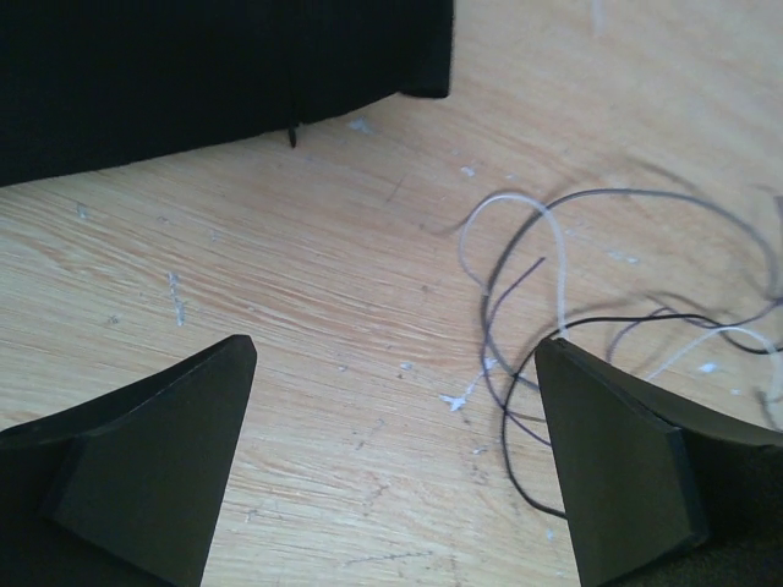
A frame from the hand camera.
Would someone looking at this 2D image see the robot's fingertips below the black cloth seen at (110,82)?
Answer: yes
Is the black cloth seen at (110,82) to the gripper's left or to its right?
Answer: left
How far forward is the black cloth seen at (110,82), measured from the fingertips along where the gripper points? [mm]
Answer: 96
